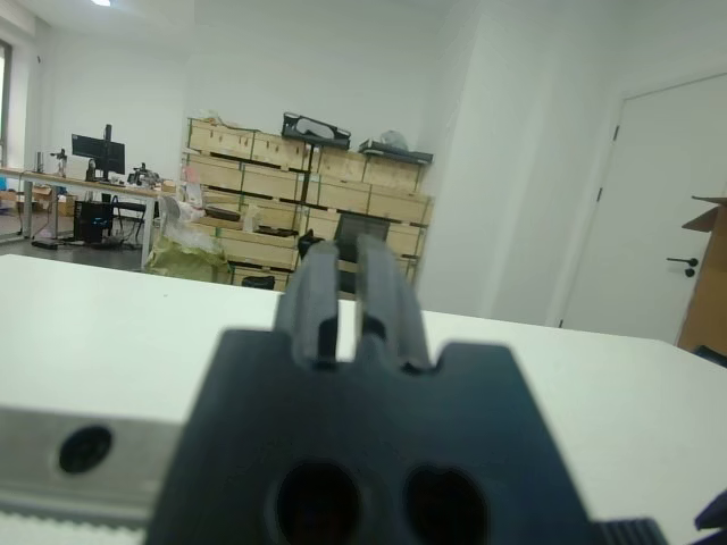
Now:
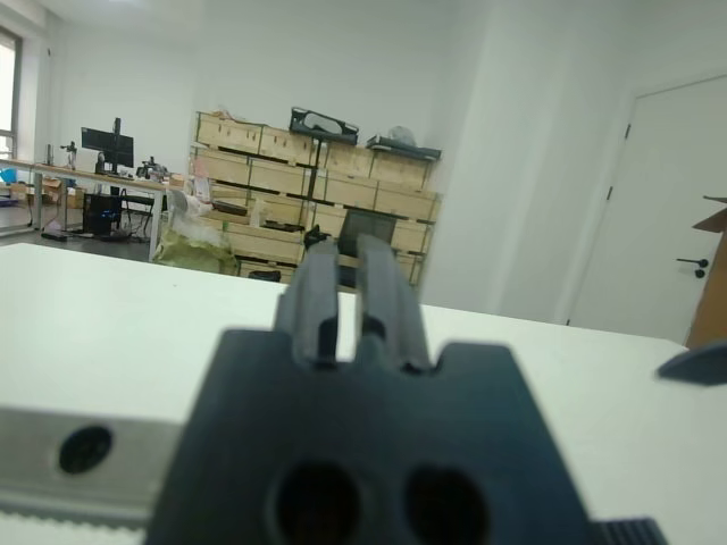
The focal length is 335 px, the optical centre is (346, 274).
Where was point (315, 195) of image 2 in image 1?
[308, 200]
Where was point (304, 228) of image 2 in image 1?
[298, 233]
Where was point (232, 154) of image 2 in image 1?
[224, 160]
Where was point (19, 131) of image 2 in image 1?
[9, 138]
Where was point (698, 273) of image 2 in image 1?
[688, 272]
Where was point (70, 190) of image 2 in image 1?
[61, 197]
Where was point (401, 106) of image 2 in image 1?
[393, 110]
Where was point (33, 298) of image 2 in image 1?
[22, 311]
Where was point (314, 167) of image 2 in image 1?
[306, 172]
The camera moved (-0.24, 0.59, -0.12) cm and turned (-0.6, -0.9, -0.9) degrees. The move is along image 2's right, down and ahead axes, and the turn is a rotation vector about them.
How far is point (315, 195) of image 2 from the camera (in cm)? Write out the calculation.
Same point in image 1: (308, 200)
Lens distortion: small
With the camera's turn undone = (308, 200) rotated by (0.6, 0.9, 0.9) degrees = (314, 196)
Parallax in x = 314 - 315 = -1 px, too small to triangulate
Depth: about 266.5 cm
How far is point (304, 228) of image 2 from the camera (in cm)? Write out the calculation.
Same point in image 1: (298, 233)
Lens distortion: small
With the camera's turn undone = (298, 233) rotated by (0.6, 0.9, 0.9) degrees = (304, 229)
Parallax in y = 229 - 228 = 1 px, too small to triangulate
Depth: about 271.2 cm
